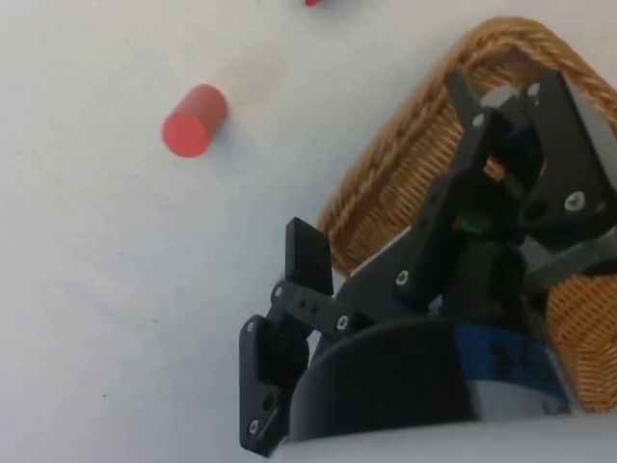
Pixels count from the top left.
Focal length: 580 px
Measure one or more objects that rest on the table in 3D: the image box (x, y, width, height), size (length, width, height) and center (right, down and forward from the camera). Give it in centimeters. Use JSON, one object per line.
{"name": "small red object", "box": [162, 84, 66, 73], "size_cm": [3.1, 2.8, 5.7], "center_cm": [-7.1, -7.4, 37.9]}

